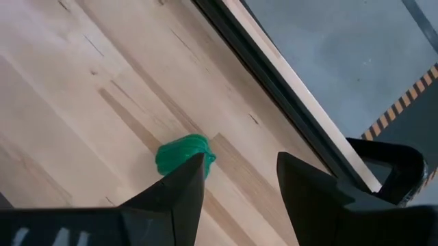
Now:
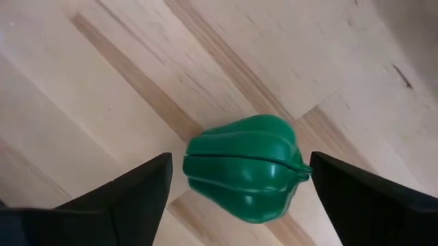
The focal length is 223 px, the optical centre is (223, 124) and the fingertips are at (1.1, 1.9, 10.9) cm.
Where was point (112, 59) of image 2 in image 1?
[118, 111]
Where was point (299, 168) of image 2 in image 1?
[210, 153]
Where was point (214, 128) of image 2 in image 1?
[168, 142]
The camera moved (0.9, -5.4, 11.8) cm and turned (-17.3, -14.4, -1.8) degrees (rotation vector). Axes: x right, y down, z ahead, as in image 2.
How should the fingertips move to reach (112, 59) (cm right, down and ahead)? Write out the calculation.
Match in image 1: (118, 111)
Lens distortion: small
Without the rotation = (118, 111) rotated by (17.3, 14.4, 1.8) degrees = (178, 41)
Disparity in x = 178 - 112 = 66 px
Pixels from centre = 178 - 223 = -45 px
Depth = (focal length * move right - pixels from centre * move ahead) / disparity = (223 * 0.9 - (-45) * 11.8) / 66 = (200.7 - (-531)) / 66 = 731.7 / 66 = 11.1 cm
Right of the camera = (x - centre x) * depth / focal length = (112 - 223) * 11.1 / 223 = -5.5 cm
Down from the camera = (y - centre y) * depth / focal length = (59 - 124) * 11.1 / 223 = -3.2 cm
Offset = (right, down, depth) - fingertips = (-5.5, -3.2, 11.1) - (1.1, 1.9, 10.9) = (-6.6, -5.1, 0.2) cm
Between the fingers? no
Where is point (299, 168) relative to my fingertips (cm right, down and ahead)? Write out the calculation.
Match in image 1: (210, 153)
Lens distortion: small
Without the rotation = (210, 153) rotated by (17.3, 14.4, 1.8) degrees = (267, 85)
Disparity in y = 85 - 168 = -83 px
Pixels from centre = 85 - 124 = -39 px
Depth = (focal length * move down - pixels from centre * move ahead) / disparity = (223 * (-5.4) - (-39) * 11.8) / (-83) = (-1204.2 - (-460.2)) / (-83) = -744 / (-83) = 9.0 cm
Right of the camera = (x - centre x) * depth / focal length = (299 - 223) * 9.0 / 223 = 3.1 cm
Down from the camera = (y - centre y) * depth / focal length = (168 - 124) * 9.0 / 223 = 1.8 cm
Offset = (right, down, depth) - fingertips = (3.1, 1.8, 9.0) - (1.1, 1.9, 10.9) = (2.0, -0.1, -1.9) cm
Between the fingers? yes
